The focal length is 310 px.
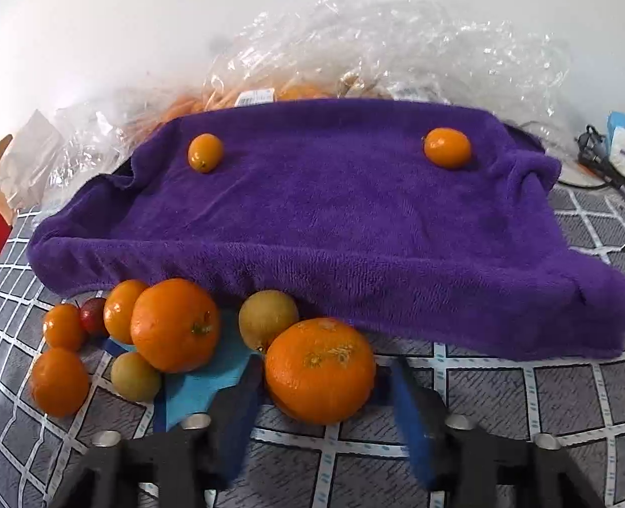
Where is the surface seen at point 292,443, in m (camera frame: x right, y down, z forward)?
(-0.009, 0.072, 0.102)

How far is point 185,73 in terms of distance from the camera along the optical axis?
415mm

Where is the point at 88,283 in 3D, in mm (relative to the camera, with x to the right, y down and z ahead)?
(-156, 16, 173)

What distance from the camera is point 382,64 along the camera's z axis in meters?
0.299

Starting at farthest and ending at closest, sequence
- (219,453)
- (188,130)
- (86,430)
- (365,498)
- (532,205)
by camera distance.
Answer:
(188,130) → (532,205) → (86,430) → (365,498) → (219,453)

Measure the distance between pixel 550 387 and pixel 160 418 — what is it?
175 mm

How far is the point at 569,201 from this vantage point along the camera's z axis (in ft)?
0.578

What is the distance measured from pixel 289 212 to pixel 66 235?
0.566 ft

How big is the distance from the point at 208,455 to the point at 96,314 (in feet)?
0.427

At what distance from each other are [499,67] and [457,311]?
31.8 cm

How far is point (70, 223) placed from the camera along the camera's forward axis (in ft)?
0.616

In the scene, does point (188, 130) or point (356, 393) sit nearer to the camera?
point (356, 393)

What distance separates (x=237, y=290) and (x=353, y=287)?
0.174 feet

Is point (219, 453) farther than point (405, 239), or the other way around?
point (405, 239)

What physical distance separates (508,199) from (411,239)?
0.230 feet

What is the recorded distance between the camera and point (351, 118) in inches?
10.30

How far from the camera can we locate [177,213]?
8.47 inches

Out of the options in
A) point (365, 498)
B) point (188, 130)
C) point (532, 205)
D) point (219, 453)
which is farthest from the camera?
point (188, 130)

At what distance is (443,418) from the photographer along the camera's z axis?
7.2 centimetres

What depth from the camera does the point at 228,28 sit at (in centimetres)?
35.6

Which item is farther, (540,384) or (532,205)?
(532,205)

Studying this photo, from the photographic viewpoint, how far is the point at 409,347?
0.124m

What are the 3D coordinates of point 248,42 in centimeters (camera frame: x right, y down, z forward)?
(-8.4, -27.1, 32.1)
